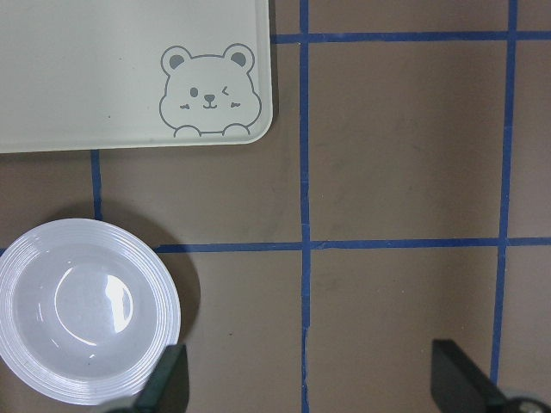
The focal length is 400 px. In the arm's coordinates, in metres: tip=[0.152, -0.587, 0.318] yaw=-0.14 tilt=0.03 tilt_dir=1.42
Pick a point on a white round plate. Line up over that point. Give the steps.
White round plate: pixel (90, 303)
Going straight down, the gripper lands at: (288, 238)
Offset right in the image ≈ -0.239 m
Offset up in the image ≈ -0.072 m
Image right, in the arm's axes = (cos(yaw), sin(yaw)) = (cos(-0.14), sin(-0.14)) = (0.990, -0.140)
Image up, in the arm's axes = (-sin(yaw), cos(yaw)) = (0.140, 0.990)
Move = offset right × image right + offset up × image up = -0.239 × (0.990, -0.140) + (-0.072) × (0.140, 0.990) = (-0.247, -0.038) m
Target = tip + move = (0.152, -0.587) + (-0.247, -0.038) = (-0.095, -0.625) m
Length of the move = √((-0.247)² + (-0.038)²) = 0.250 m
Lined up already (within 0.02 m)? 0.250 ≥ 0.02, so no
